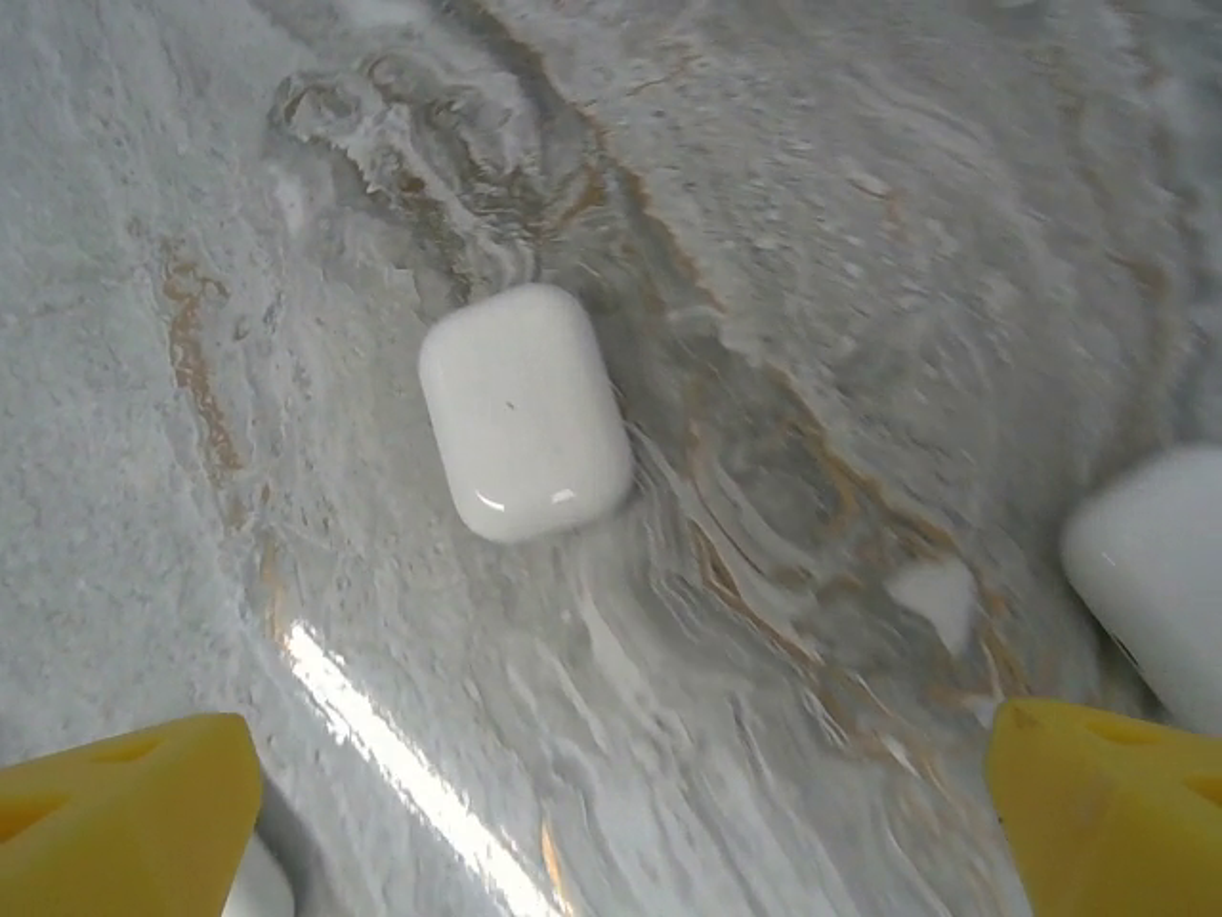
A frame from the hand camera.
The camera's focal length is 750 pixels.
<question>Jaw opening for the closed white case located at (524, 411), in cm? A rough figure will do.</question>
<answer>To fit around the closed white case located at (524, 411), the fingers should spread 4 centimeters.</answer>
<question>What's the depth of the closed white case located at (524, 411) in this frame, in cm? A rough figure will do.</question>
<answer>The closed white case located at (524, 411) appears at a camera distance of 17 centimeters.</answer>
